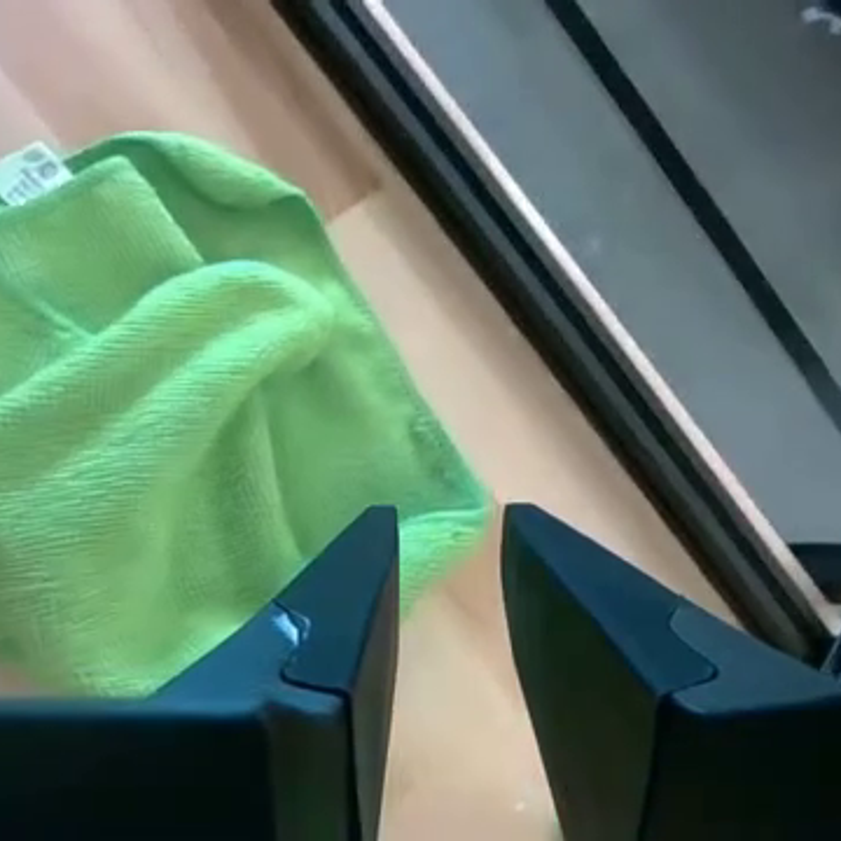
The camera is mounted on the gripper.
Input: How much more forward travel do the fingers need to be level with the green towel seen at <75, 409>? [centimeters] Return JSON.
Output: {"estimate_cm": 8.7}
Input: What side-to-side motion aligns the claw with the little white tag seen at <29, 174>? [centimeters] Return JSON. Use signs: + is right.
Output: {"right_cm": -11.8}
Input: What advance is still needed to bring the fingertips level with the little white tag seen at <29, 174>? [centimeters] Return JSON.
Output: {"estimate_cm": 13.6}
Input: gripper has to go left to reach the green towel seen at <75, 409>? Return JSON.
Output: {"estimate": true}
